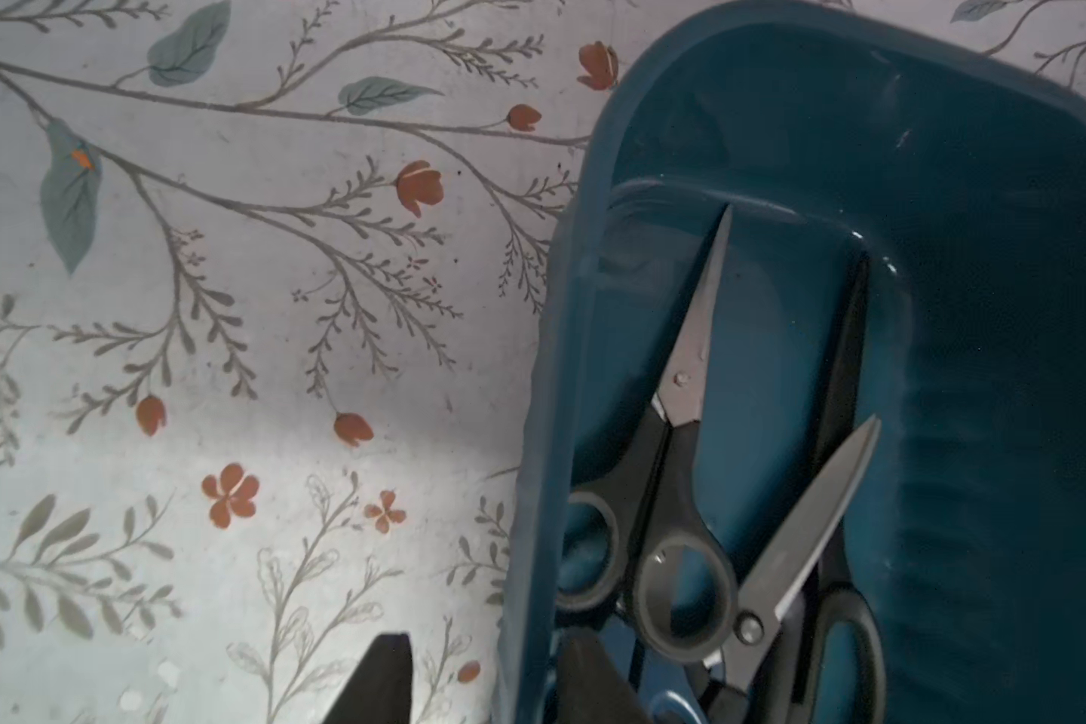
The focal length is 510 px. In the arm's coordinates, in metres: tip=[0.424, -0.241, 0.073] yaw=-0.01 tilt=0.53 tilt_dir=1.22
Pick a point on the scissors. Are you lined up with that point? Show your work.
Scissors: pixel (821, 599)
Going straight down, the gripper lands at: (461, 550)
Offset right in the image ≈ 0.120 m
Offset up in the image ≈ -0.021 m
Image right, in the arm's axes = (cos(yaw), sin(yaw)) = (cos(-0.01), sin(-0.01)) = (1.000, -0.010)
Image up, in the arm's axes = (-sin(yaw), cos(yaw)) = (0.010, 1.000)
Move = offset right × image right + offset up × image up = 0.120 × (1.000, -0.010) + (-0.021) × (0.010, 1.000) = (0.120, -0.022) m
Goal = tip + move = (0.424, -0.241) + (0.120, -0.022) = (0.544, -0.263) m
Distance to move = √(0.120² + (-0.022)²) = 0.122 m
Lined up (within 0.02 m)? 0.122 ≥ 0.02, so no
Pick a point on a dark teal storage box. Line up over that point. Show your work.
Dark teal storage box: pixel (861, 135)
Going straight down, the gripper lands at: (461, 550)
Offset right in the image ≈ 0.119 m
Offset up in the image ≈ 0.118 m
Image right, in the arm's axes = (cos(yaw), sin(yaw)) = (cos(-0.01), sin(-0.01)) = (1.000, -0.010)
Image up, in the arm's axes = (-sin(yaw), cos(yaw)) = (0.010, 1.000)
Move = offset right × image right + offset up × image up = 0.119 × (1.000, -0.010) + 0.118 × (0.010, 1.000) = (0.120, 0.117) m
Goal = tip + move = (0.424, -0.241) + (0.120, 0.117) = (0.544, -0.124) m
Distance to move = √(0.120² + 0.117²) = 0.168 m
Lined up already (within 0.02 m)? 0.168 ≥ 0.02, so no
